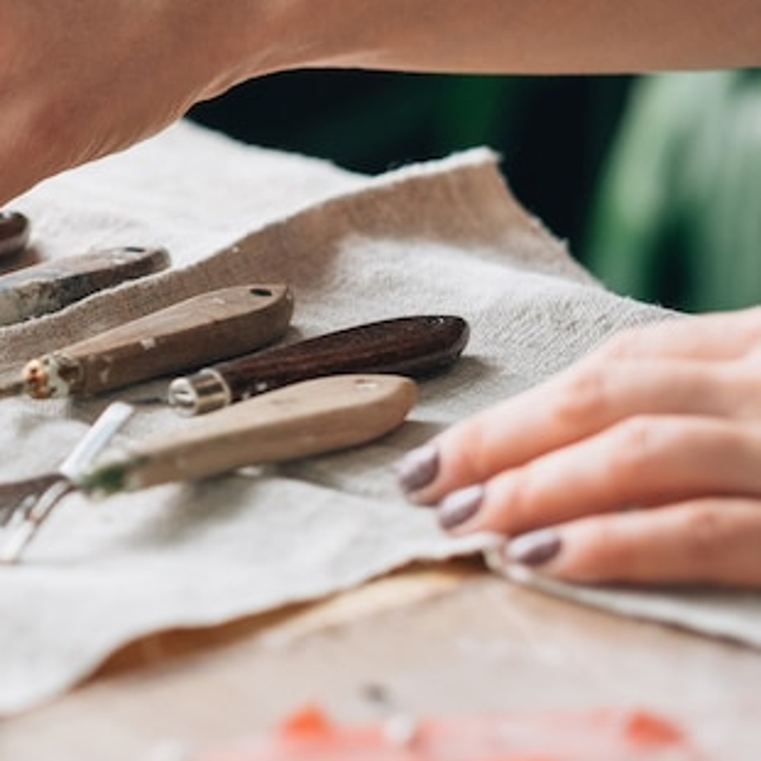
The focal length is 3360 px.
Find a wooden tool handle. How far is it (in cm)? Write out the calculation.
Position in the image: (263, 431)
Opposite edges: (77, 483), (414, 390)
Apparent size = sqrt((414 - 77)^2 + (483 - 390)^2) = 350 px
Actual size ≈ 9.3 cm
Depth = focal length * actual size / apparent size = 3360 * 9.3 / 350 = 89.3 cm
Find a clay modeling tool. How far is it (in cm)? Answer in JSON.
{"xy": [47, 378], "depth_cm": 93.1}
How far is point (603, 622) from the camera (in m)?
0.824
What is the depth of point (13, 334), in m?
0.975
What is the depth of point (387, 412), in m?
0.910
